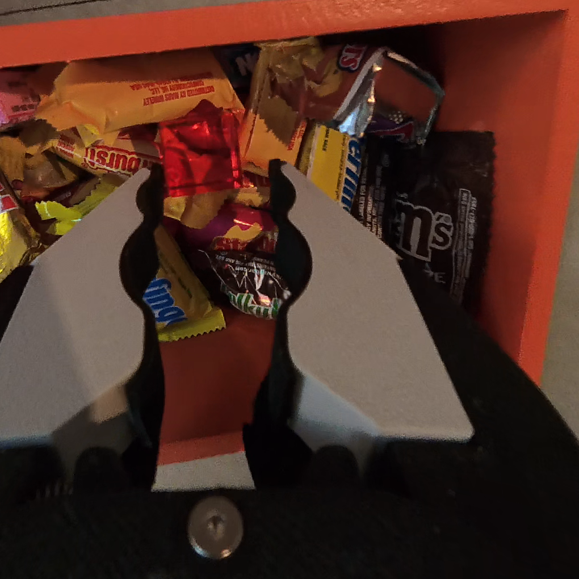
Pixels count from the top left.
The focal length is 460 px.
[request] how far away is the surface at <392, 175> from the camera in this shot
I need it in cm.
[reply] 18.3 centimetres
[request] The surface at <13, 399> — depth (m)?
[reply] 0.066 metres
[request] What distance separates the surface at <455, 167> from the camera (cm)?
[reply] 16.1 centimetres
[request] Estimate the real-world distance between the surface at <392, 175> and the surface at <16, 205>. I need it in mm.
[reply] 140 millimetres
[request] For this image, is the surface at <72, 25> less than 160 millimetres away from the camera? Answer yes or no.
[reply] yes
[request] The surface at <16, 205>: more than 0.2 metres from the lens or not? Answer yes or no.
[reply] no
